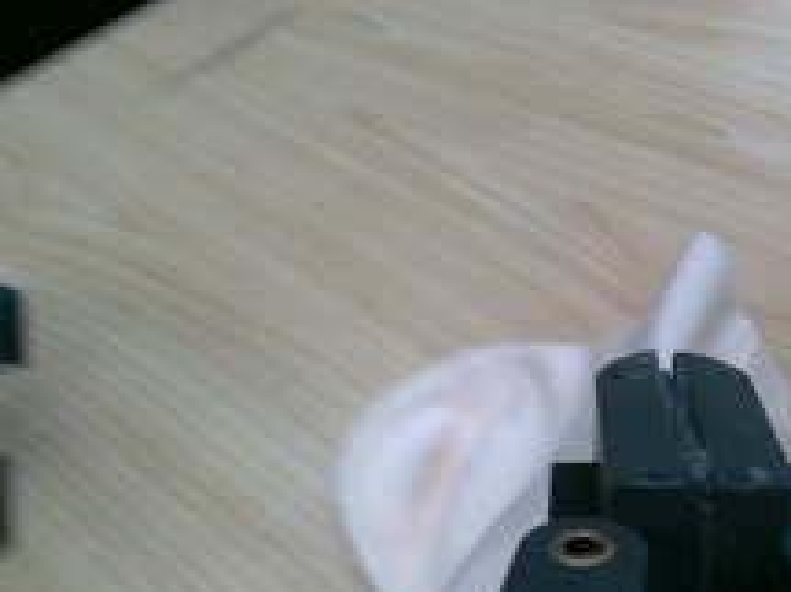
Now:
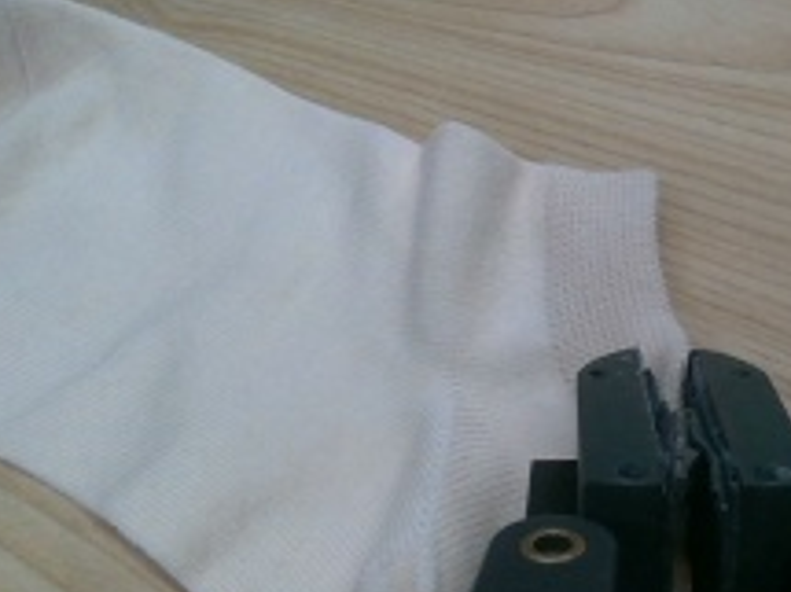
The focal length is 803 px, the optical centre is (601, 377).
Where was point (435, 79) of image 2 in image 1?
out of view
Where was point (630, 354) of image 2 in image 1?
on the gripper
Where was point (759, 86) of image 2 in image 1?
out of view
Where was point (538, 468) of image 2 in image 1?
on the gripper
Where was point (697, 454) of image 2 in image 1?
on the gripper
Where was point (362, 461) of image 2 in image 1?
out of view
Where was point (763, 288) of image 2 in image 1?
out of view
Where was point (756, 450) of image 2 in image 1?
on the gripper
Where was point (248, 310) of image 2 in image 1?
out of view
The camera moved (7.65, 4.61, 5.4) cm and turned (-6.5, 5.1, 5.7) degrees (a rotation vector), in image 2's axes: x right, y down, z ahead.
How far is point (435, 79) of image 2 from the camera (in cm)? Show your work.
Same point in image 1: out of view, so can't triangulate
Depth ≈ 16.1 cm
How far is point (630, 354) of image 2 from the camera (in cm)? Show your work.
Same point in image 1: it moves with the camera, so can't triangulate
Depth ≈ 9.8 cm
